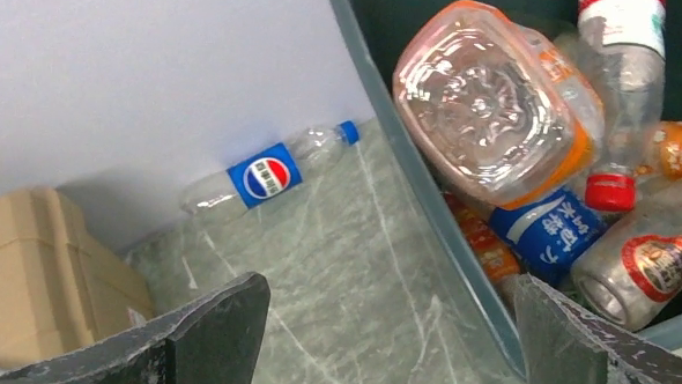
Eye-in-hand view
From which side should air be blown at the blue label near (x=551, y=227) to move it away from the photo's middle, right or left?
left

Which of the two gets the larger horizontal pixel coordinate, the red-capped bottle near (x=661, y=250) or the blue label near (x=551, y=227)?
the red-capped bottle

